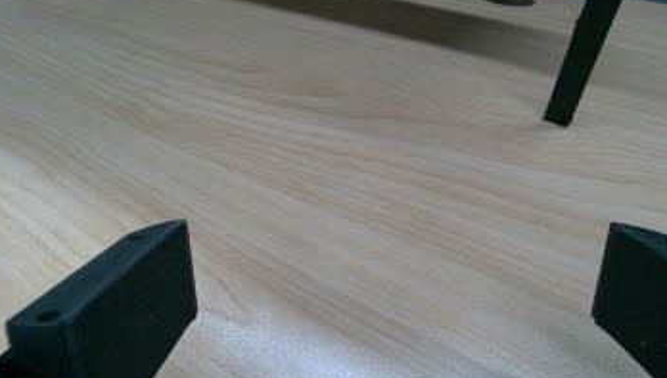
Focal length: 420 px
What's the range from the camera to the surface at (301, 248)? Maybe 18.9 cm.
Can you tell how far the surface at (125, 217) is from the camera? I'd estimate 20.2 cm.
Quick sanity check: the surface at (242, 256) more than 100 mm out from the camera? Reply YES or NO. YES
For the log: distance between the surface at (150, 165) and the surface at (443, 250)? They're about 16.3 cm apart.
